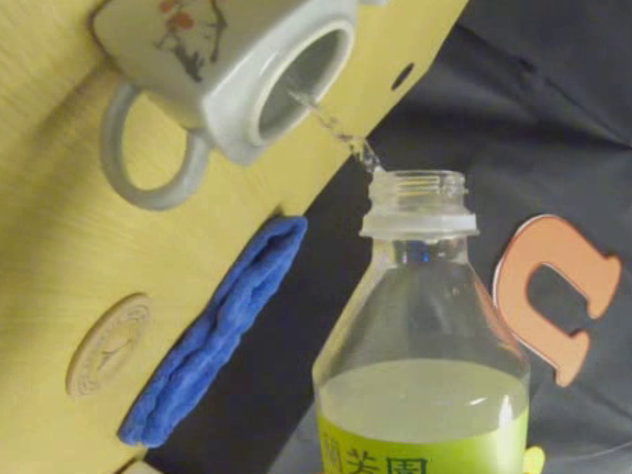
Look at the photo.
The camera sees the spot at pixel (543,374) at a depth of 73.4 centimeters.
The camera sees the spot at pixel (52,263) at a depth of 21.8 centimeters.
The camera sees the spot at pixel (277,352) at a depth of 67.3 centimeters.
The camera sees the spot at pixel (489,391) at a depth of 9.5 centimeters.
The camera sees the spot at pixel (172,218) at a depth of 33.8 centimeters.
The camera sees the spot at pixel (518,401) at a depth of 9.7 centimeters.
